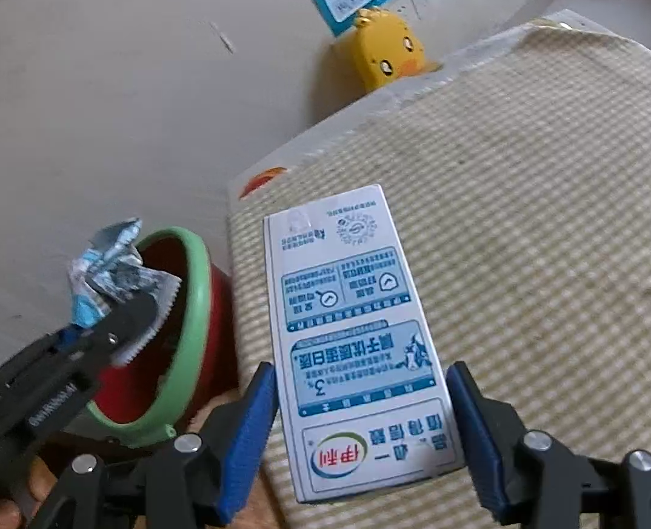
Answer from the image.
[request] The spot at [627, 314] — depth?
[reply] 7.2 inches.
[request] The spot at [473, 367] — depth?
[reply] 8.7 inches.
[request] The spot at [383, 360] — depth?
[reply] 4.2 inches.
